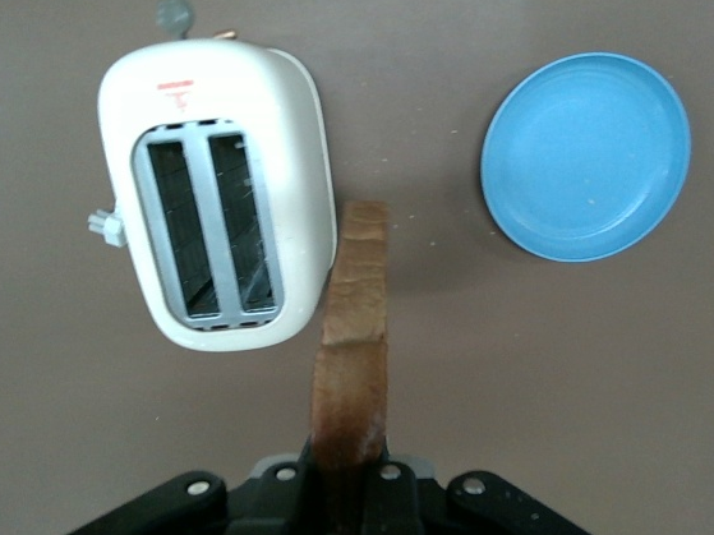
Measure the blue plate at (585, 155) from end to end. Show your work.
Physical span ≈ 20.0 cm
Edge pixels: (507, 235), (663, 79)
Apparent span = √((663 − 507)² + (235 − 79)²) = 221 px
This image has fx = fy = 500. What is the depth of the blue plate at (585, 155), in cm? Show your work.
Distance = focal length × physical span ÷ apparent span = 500 × 20.0 ÷ 221 = 45.2 cm
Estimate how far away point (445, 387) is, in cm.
56.9
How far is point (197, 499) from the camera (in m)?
0.105
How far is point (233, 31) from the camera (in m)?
0.457
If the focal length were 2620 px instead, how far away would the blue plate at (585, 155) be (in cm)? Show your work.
Distance = focal length × physical span ÷ apparent span = 2620 × 20.0 ÷ 221 = 237.1 cm
